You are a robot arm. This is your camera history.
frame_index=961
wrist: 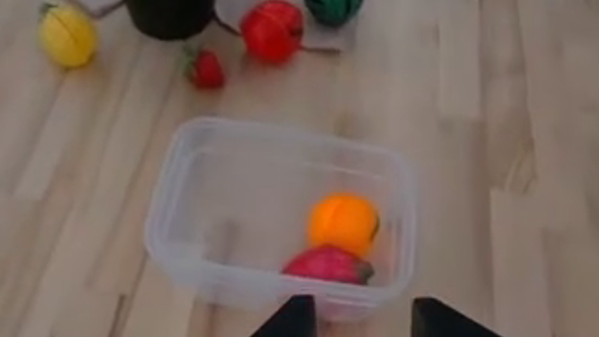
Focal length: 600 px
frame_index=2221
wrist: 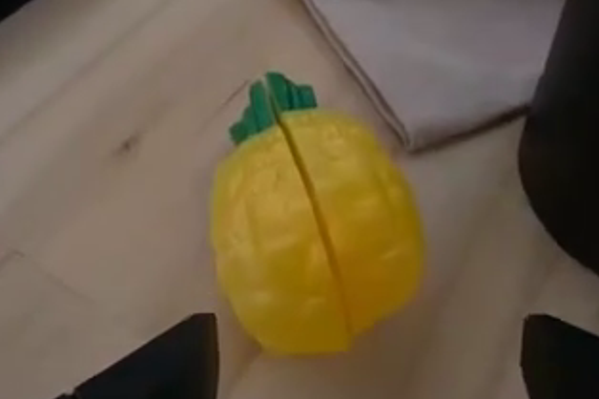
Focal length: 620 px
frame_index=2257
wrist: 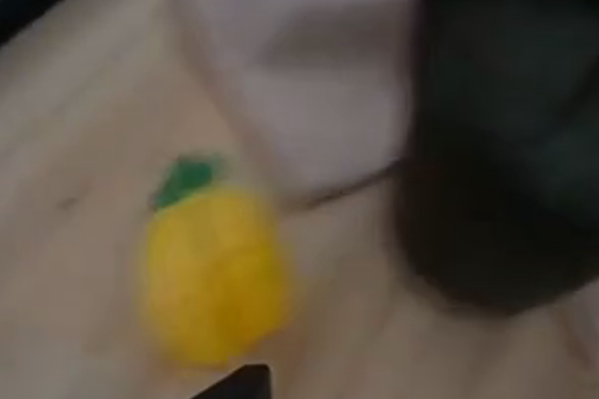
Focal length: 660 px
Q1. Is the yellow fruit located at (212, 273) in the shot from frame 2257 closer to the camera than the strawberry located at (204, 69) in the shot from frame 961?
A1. Yes

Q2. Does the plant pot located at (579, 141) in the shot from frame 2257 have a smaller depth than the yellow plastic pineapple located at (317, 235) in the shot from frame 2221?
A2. No

